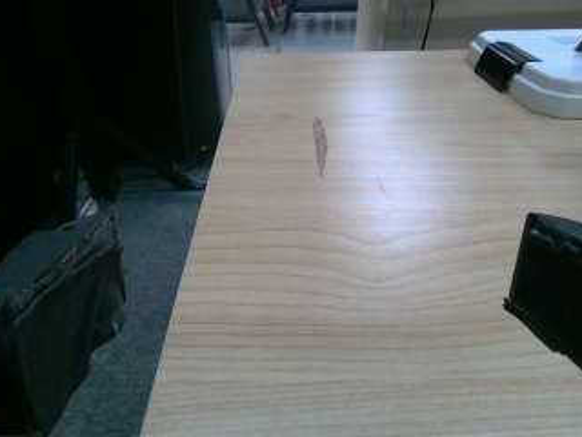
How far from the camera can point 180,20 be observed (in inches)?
45.11

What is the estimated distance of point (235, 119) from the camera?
1.050 ft

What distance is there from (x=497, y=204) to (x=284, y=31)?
257.8cm

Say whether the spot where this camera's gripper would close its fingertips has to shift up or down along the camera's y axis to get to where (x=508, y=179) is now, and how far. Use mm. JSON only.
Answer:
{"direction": "up", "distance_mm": 32}

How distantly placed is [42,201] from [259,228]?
3.408 feet

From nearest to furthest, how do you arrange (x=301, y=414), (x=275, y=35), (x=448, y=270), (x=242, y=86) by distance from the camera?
(x=301, y=414)
(x=448, y=270)
(x=242, y=86)
(x=275, y=35)

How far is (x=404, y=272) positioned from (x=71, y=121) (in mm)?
1148

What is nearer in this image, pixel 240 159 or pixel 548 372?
pixel 548 372

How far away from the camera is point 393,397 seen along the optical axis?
135 millimetres

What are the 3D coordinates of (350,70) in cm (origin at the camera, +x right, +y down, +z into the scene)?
(6.3, -16.0, 42.8)

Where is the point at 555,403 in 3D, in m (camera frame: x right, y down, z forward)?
(0.089, 0.062, 0.135)

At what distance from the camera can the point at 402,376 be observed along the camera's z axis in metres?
0.142

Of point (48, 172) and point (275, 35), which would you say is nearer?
point (48, 172)

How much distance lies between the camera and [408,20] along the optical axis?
4.108ft

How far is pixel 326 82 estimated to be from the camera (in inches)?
15.55

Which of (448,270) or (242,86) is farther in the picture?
(242,86)

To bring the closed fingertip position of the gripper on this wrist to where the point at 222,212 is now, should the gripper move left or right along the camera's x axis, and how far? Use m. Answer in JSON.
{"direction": "left", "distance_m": 0.043}

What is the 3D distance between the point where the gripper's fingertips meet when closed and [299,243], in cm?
8.5

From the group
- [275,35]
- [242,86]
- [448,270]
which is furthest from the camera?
[275,35]

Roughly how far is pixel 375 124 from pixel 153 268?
870 mm

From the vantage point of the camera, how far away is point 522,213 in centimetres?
22.0

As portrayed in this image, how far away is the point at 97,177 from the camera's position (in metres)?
1.227

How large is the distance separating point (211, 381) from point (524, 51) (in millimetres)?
397

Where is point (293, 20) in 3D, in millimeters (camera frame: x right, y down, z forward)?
(16, -1361, 2717)

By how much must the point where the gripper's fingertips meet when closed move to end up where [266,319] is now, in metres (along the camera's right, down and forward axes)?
(-0.016, 0.034, 0.047)

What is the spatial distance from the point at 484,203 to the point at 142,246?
40.58 inches

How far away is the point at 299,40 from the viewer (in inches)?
92.38
